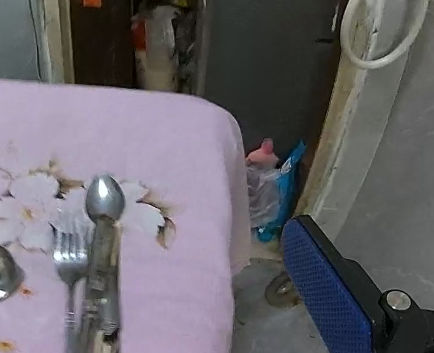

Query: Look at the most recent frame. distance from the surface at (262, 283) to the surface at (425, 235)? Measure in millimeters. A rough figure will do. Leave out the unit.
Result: 600
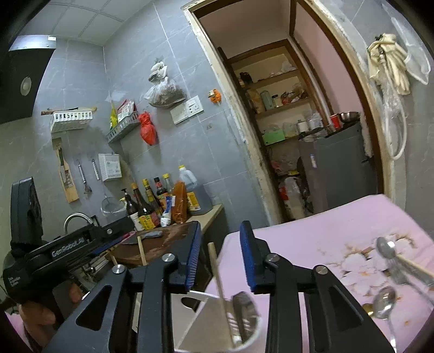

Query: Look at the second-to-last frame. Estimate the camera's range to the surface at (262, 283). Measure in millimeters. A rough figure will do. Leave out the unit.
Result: 1147
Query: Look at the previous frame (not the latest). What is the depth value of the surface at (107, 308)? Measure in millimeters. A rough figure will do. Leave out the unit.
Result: 256
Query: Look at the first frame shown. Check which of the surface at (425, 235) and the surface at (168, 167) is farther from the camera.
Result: surface at (425, 235)
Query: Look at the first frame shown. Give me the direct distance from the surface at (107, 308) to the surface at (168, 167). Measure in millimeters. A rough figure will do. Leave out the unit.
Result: 175
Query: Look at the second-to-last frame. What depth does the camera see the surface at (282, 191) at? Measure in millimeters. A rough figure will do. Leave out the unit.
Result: 1212
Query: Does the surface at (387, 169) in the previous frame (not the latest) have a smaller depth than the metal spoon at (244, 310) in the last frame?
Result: no
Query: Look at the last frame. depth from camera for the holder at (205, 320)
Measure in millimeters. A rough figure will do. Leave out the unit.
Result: 129
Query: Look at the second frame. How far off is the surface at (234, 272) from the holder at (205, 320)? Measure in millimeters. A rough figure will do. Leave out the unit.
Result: 206
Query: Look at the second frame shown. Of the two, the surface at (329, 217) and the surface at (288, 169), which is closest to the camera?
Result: surface at (329, 217)
